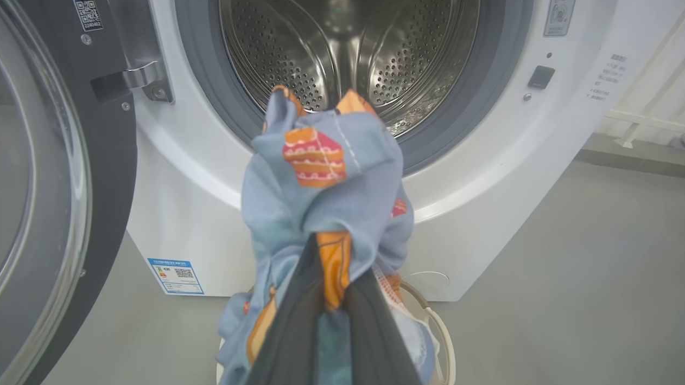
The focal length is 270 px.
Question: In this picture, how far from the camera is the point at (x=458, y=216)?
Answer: It's 391 mm away.

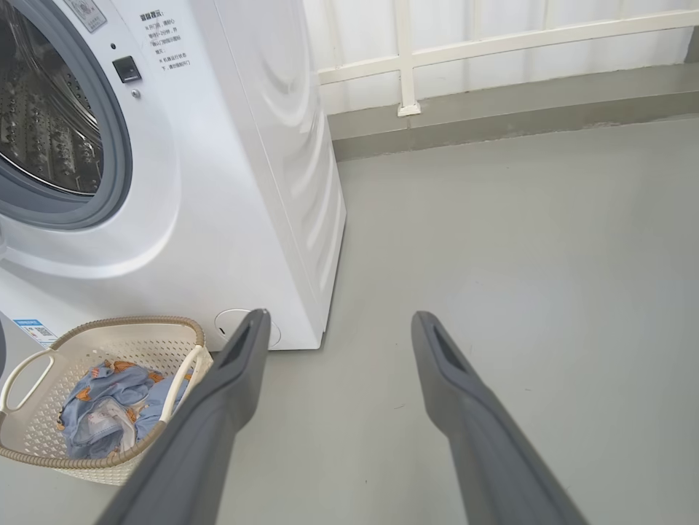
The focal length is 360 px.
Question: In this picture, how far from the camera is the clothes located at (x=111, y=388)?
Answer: It's 479 mm away.

